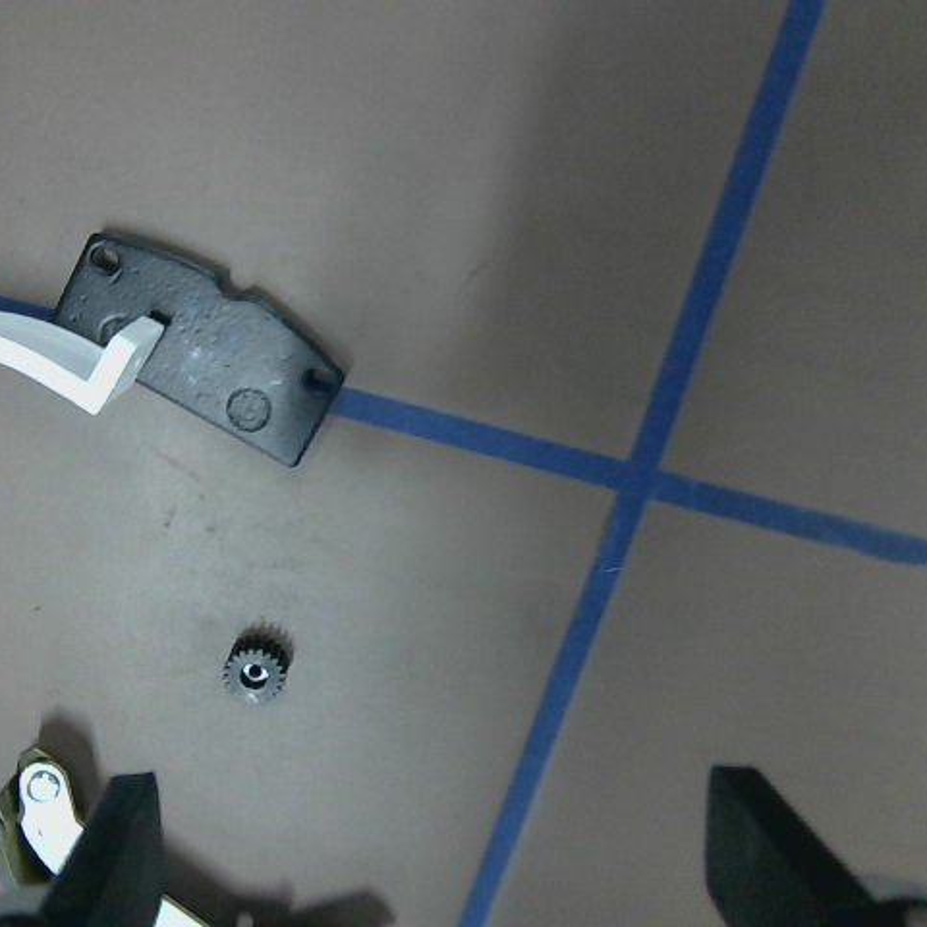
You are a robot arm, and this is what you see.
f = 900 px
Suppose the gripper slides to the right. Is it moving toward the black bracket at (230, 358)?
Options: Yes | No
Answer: No
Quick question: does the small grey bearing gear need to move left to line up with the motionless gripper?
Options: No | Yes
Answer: No
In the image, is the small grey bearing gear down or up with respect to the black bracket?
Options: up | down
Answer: down
